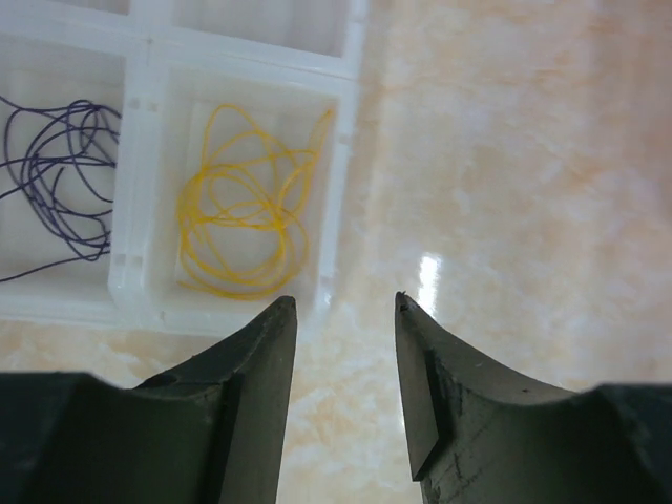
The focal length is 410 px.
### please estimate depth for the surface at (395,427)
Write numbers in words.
thirty-six centimetres

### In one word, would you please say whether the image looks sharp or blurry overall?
Blurry

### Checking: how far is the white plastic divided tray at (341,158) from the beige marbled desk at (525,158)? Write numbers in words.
nineteen centimetres

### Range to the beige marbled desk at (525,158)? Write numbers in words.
thirty-five centimetres

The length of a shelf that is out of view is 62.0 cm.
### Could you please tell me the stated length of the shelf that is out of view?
The stated length of the shelf is 62.0 cm.

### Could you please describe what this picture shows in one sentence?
Two dark gripper fingers are held above a beige marbled surface, beside a white divided tray with tangled yellow and dark bluish-purple strands in its compartments.

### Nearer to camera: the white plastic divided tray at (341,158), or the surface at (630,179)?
the white plastic divided tray at (341,158)

